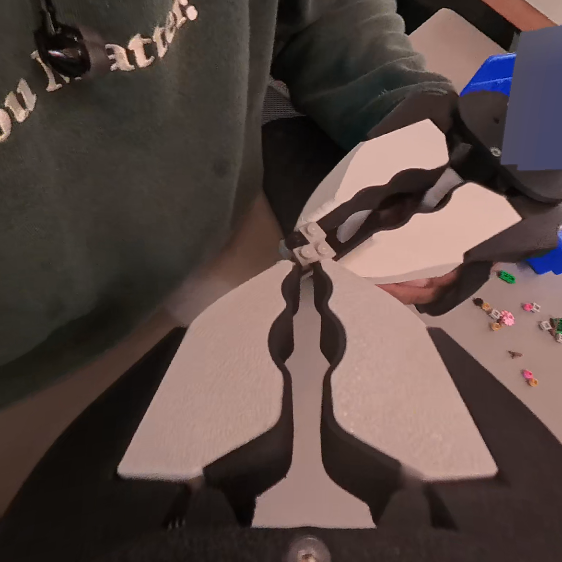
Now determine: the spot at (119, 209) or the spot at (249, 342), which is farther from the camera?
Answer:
the spot at (119, 209)
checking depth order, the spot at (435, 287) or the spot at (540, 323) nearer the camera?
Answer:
the spot at (435, 287)
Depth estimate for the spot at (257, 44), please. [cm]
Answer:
~24.2 cm
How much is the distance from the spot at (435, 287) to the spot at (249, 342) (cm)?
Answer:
~12.6 cm
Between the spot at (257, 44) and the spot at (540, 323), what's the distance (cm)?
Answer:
~34.6 cm
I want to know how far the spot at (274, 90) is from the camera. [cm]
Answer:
~41.0 cm
